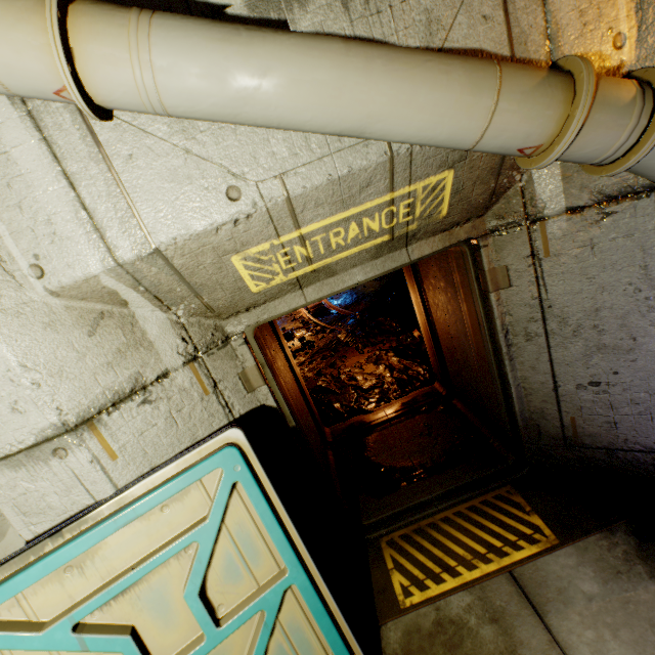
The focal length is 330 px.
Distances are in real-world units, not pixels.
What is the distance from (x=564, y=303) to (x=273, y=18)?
8.55 feet

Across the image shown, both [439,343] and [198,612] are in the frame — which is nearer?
[198,612]

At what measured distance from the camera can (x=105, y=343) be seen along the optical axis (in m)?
1.96

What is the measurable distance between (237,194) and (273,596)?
232 centimetres

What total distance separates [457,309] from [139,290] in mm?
2866

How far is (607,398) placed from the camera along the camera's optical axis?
105 inches

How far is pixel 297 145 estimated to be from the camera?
171cm

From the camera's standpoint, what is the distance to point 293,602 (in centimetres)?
205

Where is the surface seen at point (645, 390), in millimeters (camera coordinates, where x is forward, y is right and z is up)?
(2514, 2439, -483)

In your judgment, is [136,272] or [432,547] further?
[432,547]

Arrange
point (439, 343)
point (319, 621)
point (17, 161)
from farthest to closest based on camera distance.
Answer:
point (439, 343)
point (319, 621)
point (17, 161)

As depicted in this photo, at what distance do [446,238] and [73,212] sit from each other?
2.36 metres

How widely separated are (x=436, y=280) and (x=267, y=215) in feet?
7.85

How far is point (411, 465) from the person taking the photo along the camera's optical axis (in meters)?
3.84

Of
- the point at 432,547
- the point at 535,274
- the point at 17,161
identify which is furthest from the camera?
the point at 432,547

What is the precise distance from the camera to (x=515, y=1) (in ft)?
5.44

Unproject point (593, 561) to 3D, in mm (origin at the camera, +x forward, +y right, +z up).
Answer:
(2484, 2015, -1774)

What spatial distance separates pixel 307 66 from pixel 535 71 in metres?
1.01

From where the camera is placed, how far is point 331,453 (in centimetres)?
452

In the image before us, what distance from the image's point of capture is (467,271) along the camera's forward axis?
2795 mm

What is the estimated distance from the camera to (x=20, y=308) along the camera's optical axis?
1718 millimetres

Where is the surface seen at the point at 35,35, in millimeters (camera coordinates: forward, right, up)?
(1219, -1087, 1087)

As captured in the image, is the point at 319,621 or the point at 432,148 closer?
the point at 432,148
